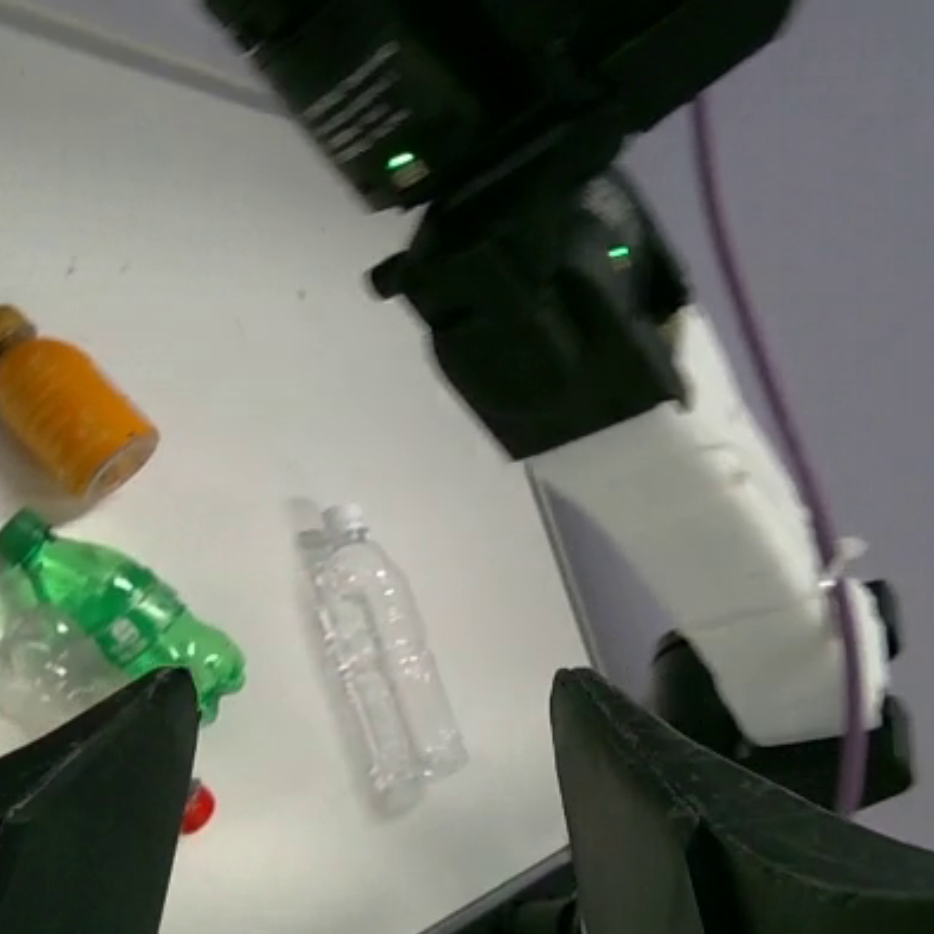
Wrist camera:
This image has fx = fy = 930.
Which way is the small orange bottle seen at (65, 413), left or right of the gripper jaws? Left for the small orange bottle seen at (65, 413).
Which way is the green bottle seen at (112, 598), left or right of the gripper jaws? Left for the green bottle seen at (112, 598).
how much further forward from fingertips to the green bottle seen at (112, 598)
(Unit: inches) 9.2 inches more.
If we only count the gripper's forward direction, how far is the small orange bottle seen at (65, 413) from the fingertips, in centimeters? Estimated 31.7 centimeters.
